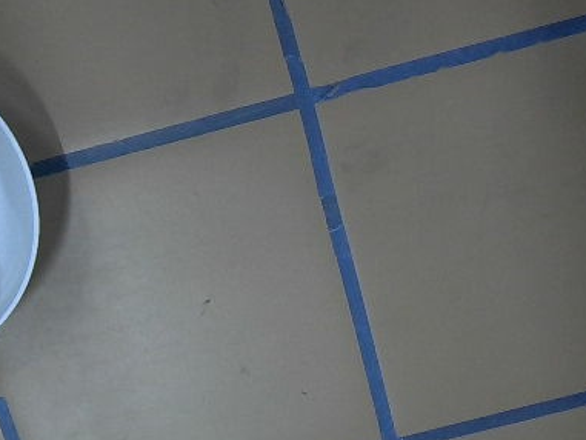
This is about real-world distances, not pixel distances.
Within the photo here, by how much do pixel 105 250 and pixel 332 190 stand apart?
0.151 m

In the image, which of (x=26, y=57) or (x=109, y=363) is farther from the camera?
(x=109, y=363)

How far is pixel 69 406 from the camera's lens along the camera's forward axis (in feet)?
1.585

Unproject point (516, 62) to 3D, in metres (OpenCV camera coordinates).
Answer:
(0.138, -0.098, 0.440)

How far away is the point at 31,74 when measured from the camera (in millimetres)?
447

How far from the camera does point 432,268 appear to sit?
1.518 ft

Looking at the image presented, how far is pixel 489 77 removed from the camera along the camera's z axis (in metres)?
0.442

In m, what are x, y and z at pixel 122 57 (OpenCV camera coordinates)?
(-0.104, -0.099, 0.444)

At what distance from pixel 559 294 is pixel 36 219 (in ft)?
1.093

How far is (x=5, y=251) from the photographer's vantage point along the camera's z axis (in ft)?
1.515

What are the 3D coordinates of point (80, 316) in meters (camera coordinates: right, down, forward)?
(-0.139, 0.063, 0.472)

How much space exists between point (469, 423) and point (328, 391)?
0.099 m

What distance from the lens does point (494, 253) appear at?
46.0cm

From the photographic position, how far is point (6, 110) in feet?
1.481

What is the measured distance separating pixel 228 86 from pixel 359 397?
0.726 feet

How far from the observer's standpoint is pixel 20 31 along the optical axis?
443mm

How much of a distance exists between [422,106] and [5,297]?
0.288m

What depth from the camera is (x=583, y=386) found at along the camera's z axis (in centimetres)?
47.5

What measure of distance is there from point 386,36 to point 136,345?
25.6 centimetres

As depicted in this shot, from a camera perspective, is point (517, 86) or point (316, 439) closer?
point (517, 86)

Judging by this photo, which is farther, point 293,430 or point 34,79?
point 293,430
